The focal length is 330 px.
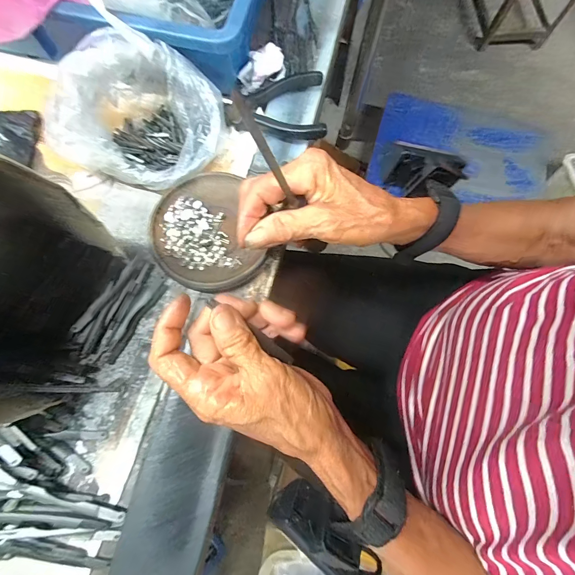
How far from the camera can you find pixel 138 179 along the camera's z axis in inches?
12.41

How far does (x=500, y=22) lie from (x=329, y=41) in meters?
1.346

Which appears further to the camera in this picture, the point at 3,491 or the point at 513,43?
the point at 513,43

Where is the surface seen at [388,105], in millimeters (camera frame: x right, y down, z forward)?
(307, -554, 1007)

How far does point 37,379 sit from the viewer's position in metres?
0.254

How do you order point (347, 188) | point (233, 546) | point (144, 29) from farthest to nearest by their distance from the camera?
point (233, 546), point (144, 29), point (347, 188)

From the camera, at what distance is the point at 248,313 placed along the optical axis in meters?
0.212

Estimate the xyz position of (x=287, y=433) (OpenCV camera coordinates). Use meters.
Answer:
(0.000, 0.080, 0.181)

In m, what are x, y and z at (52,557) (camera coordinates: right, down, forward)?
(-0.169, 0.194, 0.237)

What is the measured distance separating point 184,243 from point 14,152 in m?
0.196

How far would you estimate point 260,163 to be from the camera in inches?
13.32

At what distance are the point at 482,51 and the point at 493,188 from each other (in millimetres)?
703

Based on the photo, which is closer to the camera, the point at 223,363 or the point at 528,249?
the point at 223,363

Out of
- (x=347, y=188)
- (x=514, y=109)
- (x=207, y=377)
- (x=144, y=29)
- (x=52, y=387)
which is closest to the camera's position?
(x=207, y=377)

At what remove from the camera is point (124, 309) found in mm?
287

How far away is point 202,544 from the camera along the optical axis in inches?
9.39

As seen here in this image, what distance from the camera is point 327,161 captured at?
0.212 metres

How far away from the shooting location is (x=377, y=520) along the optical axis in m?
0.196

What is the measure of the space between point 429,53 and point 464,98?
0.237 metres

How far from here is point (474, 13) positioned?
4.224 ft

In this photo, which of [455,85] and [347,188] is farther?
[455,85]

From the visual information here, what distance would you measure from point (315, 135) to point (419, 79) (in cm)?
114.3

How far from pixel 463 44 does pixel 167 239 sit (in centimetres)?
150.4
